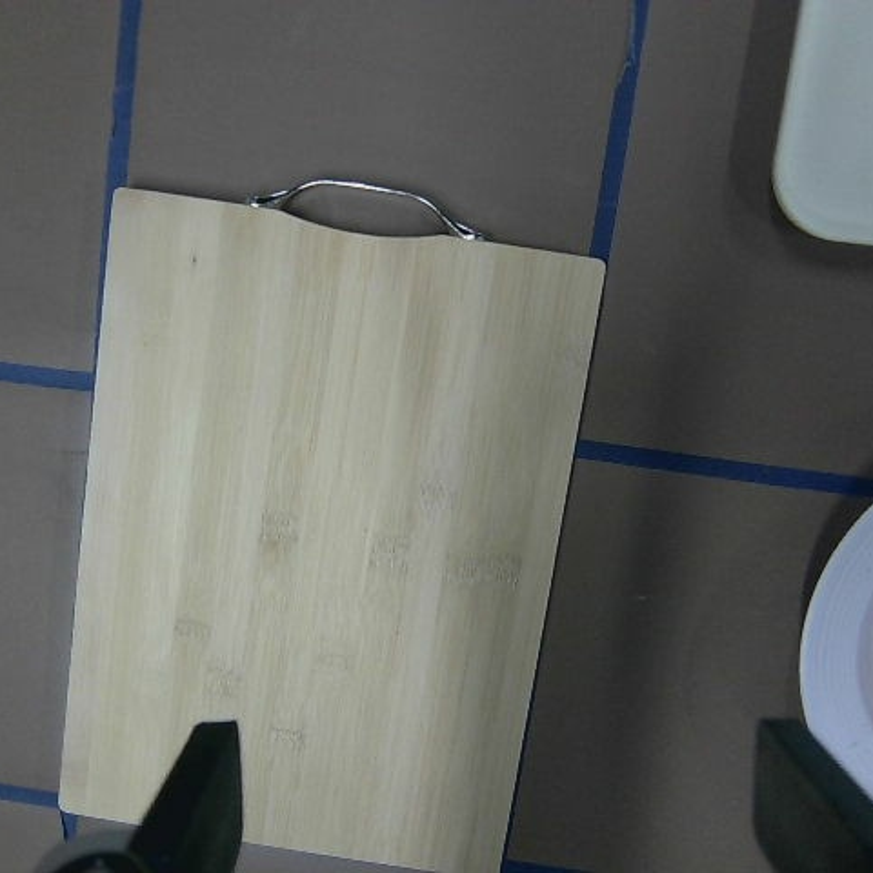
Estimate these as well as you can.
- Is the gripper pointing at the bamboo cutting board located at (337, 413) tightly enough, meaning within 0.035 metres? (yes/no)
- no
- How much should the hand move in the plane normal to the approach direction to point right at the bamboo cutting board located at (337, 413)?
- 56 millimetres to the left and 43 millimetres up
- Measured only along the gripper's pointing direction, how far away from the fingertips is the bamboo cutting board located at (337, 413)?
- about 262 millimetres
